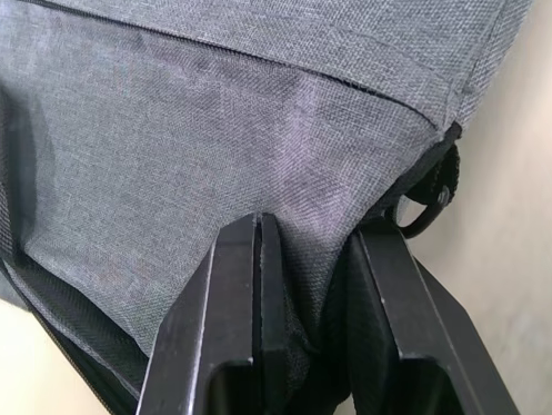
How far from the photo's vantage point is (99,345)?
0.11 meters

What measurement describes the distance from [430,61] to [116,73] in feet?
0.27

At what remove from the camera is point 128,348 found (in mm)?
109

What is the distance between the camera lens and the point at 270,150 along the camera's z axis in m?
0.09

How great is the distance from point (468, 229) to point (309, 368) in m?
0.05

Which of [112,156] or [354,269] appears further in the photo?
[112,156]

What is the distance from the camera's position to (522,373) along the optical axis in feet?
0.30

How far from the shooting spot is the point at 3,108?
0.14m

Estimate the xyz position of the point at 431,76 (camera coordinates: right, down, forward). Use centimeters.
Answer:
(2.8, -2.3, 7.7)

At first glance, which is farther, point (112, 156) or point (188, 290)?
point (112, 156)

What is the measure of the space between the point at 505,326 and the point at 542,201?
0.03 metres

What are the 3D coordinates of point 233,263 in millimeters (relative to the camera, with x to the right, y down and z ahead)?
(-7, 9, 74)

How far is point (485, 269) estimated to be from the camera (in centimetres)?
9.9

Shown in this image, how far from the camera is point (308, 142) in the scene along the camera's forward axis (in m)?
0.09

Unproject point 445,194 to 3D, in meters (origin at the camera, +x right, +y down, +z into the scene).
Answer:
(0.034, -0.003, 0.088)

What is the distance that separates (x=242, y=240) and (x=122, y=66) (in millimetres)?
67

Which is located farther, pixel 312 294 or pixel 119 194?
pixel 119 194

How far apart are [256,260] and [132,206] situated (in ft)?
0.16

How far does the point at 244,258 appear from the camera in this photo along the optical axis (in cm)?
7.5

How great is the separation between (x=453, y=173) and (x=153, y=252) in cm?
6.9

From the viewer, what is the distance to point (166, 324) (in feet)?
0.21
